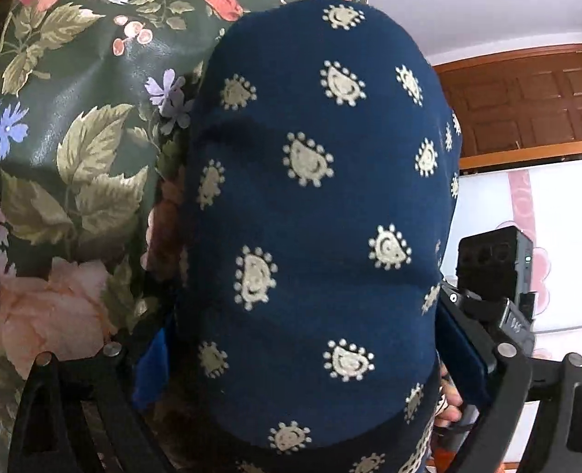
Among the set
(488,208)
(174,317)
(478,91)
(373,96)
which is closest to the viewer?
(373,96)

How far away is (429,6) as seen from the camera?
1052 mm

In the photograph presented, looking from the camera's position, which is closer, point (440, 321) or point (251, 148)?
point (251, 148)

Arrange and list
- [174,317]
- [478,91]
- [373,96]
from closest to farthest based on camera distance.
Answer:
[373,96], [174,317], [478,91]

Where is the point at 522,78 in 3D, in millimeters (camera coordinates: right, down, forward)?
(1461, -973, 1123)

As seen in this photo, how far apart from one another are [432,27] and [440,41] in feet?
0.568

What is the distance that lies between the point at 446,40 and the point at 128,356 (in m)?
2.123

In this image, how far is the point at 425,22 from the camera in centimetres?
120.1

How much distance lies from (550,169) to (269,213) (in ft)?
4.159

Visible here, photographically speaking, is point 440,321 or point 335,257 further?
point 440,321

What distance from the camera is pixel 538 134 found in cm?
111.1

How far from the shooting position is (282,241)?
0.206 ft

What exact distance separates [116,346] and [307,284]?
5.9 centimetres

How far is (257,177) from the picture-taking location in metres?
0.064

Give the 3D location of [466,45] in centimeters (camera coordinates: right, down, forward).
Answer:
(120.3, -130.0, 133.0)

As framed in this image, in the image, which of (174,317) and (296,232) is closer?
(296,232)

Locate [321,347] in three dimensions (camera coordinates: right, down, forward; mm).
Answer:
(7, 26, 63)

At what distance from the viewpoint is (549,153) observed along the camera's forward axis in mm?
701

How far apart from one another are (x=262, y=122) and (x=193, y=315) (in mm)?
55

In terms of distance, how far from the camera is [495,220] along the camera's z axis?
920 millimetres

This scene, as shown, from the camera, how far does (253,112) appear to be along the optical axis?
2.46 inches

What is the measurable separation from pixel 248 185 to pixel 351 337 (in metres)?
0.044

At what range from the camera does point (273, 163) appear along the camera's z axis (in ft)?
0.205
